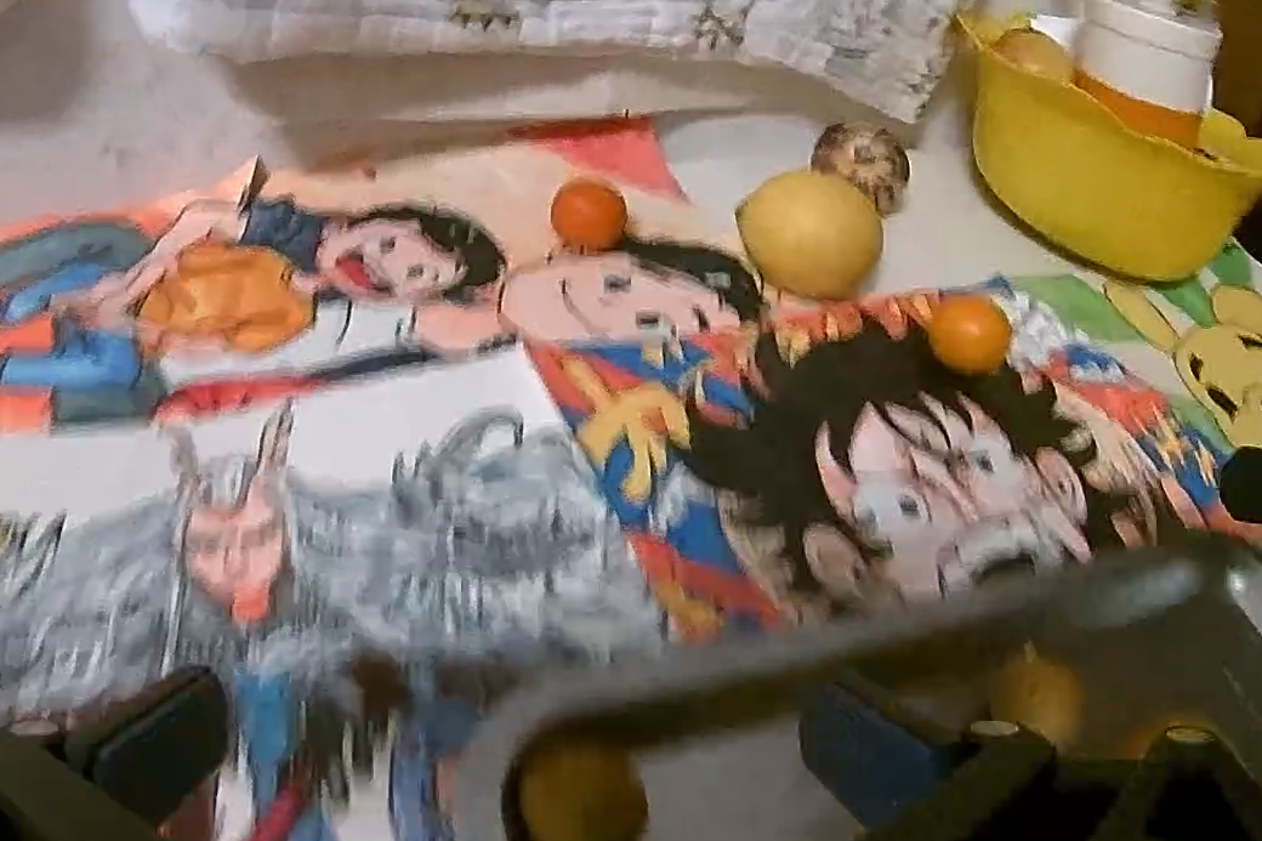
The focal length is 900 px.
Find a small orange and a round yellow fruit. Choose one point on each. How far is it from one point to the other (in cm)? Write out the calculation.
Small orange: at (589, 214), depth ≈ 37.7 cm
Round yellow fruit: at (811, 229), depth ≈ 34.7 cm
Offset across the image ≈ 9.0 cm
Depth offset = 37.7 - 34.7 = 3.0 cm
Straight-line distance = sqrt(offset across the image^2 + depth offset^2) = sqrt(9.0^2 + 3.0^2) = 9.5 cm
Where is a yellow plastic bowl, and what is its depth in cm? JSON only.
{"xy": [1148, 208], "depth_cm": 36.9}
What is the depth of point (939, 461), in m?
0.297
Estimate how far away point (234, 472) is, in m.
0.272
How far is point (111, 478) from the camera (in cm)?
26.2
